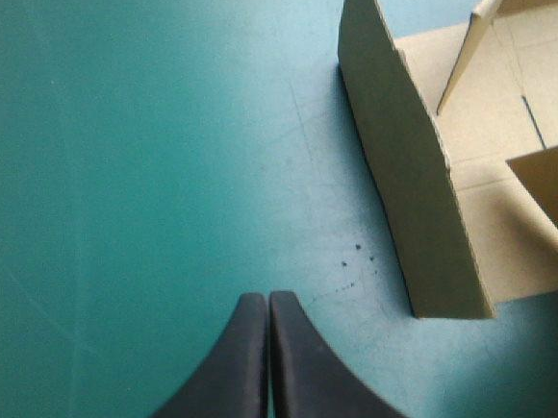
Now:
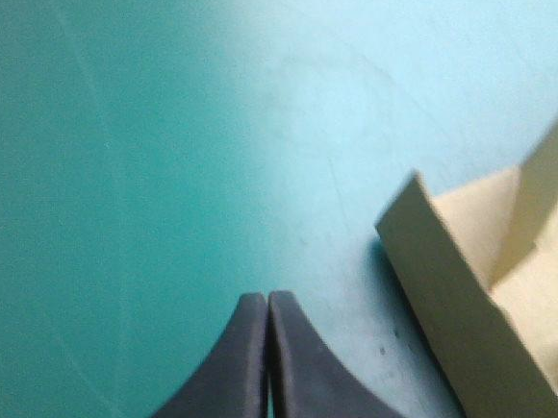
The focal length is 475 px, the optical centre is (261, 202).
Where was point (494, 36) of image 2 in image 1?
out of view
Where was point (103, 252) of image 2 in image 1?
[50, 189]
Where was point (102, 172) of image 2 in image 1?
[40, 105]
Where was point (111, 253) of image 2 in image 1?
[58, 190]
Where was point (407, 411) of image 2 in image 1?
[369, 323]
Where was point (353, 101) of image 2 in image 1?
[306, 9]
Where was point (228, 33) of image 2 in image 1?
out of view
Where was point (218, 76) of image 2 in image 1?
out of view
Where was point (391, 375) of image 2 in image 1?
[352, 289]
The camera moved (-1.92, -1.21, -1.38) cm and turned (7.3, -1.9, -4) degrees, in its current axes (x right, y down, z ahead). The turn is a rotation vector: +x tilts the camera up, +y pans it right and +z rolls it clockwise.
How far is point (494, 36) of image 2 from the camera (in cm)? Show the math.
Same point in image 1: out of view, so can't triangulate
Depth by eye ≈ 36.4 cm
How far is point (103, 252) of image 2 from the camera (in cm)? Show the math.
Same point in image 1: (50, 189)
Lens distortion: small
With the camera's turn undone = (50, 189) rotated by (-7.3, 1.9, 4) degrees = (67, 235)
Shift in x = 67 − 103 = -36 px
Pixels from centre = 67 − 261 = -194 px
Depth = (focal length × move right − pixels from centre × move ahead) / shift = (475 × (-1.92) − (-194) × (-1.38)) / (-36) = (-912 − 267.72) / (-36) = -1179.72 / (-36) = 32.8 cm
